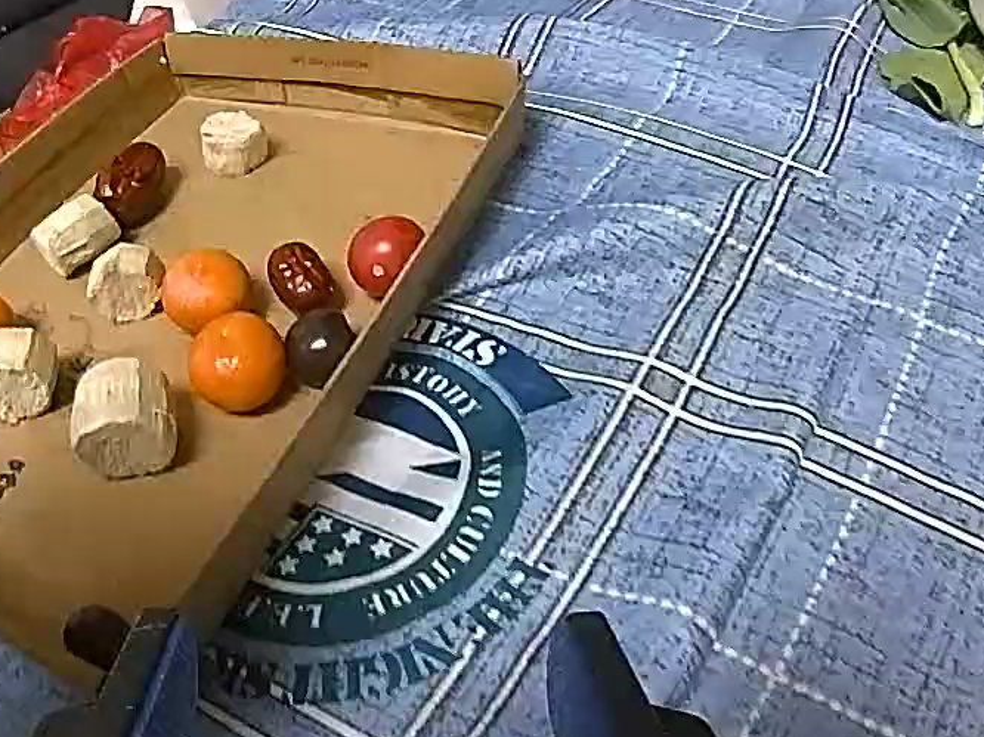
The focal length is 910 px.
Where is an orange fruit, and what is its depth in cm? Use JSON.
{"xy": [235, 358], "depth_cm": 29.9}
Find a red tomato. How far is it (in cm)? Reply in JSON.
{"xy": [383, 245], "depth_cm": 32.6}
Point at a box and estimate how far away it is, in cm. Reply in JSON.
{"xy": [14, 532], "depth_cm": 29.1}
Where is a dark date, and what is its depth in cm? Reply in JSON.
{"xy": [302, 285], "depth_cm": 33.0}
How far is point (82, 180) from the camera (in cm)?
43.1
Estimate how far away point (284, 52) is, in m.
0.429
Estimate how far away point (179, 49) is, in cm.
45.4
